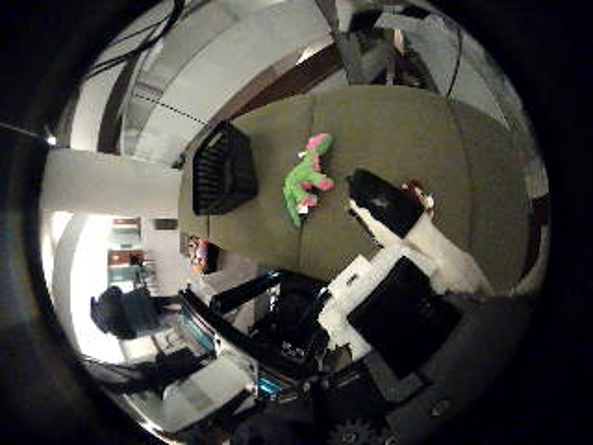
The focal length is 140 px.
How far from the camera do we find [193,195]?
0.557 metres

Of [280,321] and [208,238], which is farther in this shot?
[208,238]

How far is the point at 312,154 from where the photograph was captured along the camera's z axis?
397 mm

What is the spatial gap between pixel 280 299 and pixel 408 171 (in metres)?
0.716

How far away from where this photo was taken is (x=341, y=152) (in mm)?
408

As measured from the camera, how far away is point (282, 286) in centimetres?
62.5

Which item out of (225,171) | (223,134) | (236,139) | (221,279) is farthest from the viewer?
(221,279)

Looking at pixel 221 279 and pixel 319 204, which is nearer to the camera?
pixel 319 204

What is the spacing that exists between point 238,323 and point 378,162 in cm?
184.6

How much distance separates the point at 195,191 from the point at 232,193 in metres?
0.290

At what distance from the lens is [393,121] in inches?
13.07

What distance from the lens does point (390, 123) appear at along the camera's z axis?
0.338 m

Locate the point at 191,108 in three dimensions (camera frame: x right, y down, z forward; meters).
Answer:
(-2.594, -2.798, 2.378)

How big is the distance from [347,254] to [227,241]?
54.5 cm

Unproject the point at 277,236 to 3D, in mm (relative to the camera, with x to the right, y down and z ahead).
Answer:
(-63, 64, 509)

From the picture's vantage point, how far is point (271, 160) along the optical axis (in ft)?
1.744

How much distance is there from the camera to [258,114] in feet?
1.968

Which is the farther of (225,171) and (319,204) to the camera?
(225,171)

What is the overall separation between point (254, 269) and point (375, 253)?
42.33 inches

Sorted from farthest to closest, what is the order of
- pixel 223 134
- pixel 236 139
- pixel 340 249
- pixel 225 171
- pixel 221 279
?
pixel 221 279, pixel 225 171, pixel 223 134, pixel 236 139, pixel 340 249

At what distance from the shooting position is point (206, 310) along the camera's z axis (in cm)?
30.5

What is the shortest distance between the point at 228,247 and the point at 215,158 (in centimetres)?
50.0

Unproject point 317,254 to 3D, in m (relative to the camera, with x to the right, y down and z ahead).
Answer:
(0.076, 0.116, 0.440)
